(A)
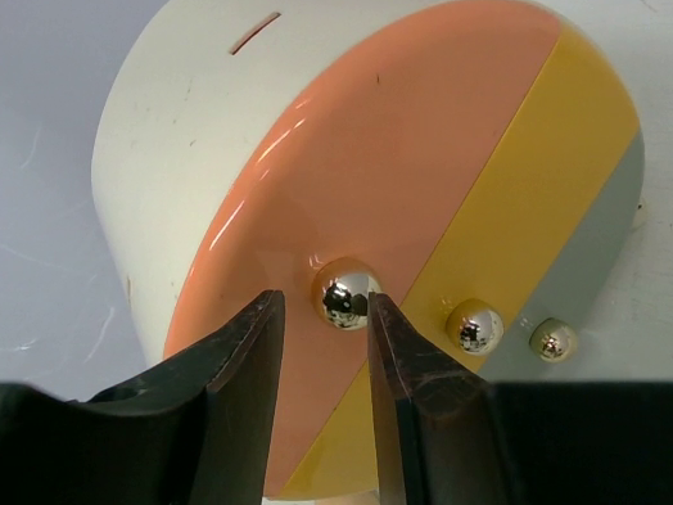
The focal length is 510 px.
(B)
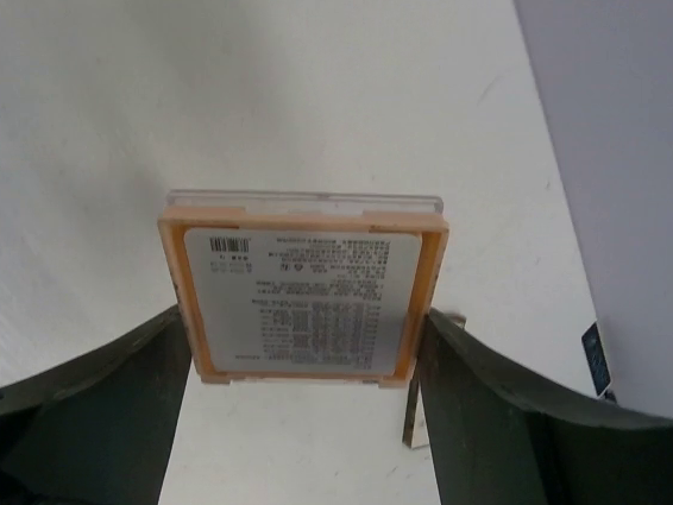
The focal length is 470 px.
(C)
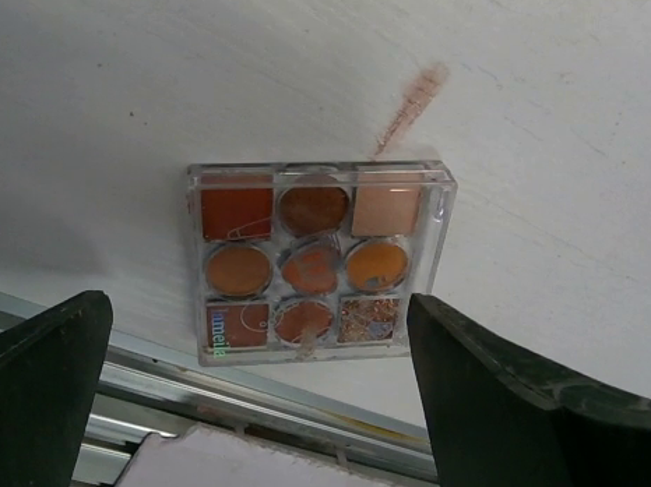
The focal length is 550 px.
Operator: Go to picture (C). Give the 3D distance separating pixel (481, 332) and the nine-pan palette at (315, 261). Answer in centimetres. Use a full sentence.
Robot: The direct distance between pixel (481, 332) and the nine-pan palette at (315, 261) works out to 6.0cm.
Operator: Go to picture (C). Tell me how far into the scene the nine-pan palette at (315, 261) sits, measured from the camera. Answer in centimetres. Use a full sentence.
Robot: Measured from the camera, the nine-pan palette at (315, 261) is 16.0cm away.
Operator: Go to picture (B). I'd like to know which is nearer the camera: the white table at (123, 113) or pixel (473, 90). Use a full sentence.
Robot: Between the white table at (123, 113) and pixel (473, 90), the one that comes first in depth is the white table at (123, 113).
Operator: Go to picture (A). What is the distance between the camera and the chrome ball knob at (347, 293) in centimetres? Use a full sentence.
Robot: The distance between the camera and the chrome ball knob at (347, 293) comes out to 15.7cm.
